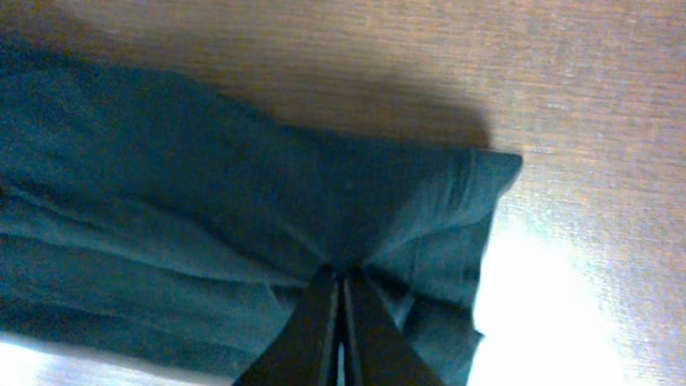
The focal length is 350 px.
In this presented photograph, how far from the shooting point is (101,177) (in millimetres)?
169

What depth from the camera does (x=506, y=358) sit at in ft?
0.586

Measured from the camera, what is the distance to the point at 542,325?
0.570 feet

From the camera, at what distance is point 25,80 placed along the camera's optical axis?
0.162 meters

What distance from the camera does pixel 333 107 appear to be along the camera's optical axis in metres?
0.161

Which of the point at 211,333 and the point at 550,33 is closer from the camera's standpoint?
the point at 550,33

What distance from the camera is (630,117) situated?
15.2 cm

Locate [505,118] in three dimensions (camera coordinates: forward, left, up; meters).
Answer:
(0.156, -0.075, 0.033)

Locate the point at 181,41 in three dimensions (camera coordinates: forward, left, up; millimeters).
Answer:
(160, 73, 70)

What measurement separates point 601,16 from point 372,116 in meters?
0.104

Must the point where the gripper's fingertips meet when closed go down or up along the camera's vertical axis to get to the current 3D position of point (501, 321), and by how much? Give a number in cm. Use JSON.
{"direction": "down", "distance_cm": 3.1}

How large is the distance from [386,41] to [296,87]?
0.148ft

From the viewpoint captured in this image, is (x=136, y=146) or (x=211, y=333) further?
(x=211, y=333)

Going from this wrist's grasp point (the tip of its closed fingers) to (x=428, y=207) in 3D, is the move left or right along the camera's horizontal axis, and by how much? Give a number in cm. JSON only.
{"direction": "right", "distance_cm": 4.0}

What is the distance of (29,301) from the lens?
0.619 ft

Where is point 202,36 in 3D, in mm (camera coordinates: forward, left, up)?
(159, 63, 71)

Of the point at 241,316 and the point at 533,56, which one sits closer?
the point at 533,56

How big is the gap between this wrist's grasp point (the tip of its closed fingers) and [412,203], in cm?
7.6

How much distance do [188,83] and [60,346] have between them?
169 millimetres

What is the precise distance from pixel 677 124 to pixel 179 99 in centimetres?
22.3

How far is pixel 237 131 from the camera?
161 millimetres

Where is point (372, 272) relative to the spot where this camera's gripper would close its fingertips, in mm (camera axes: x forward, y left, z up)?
(74, -16, -5)

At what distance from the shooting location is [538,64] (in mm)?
151

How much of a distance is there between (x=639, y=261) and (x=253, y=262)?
18.5 centimetres

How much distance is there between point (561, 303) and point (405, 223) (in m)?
0.091
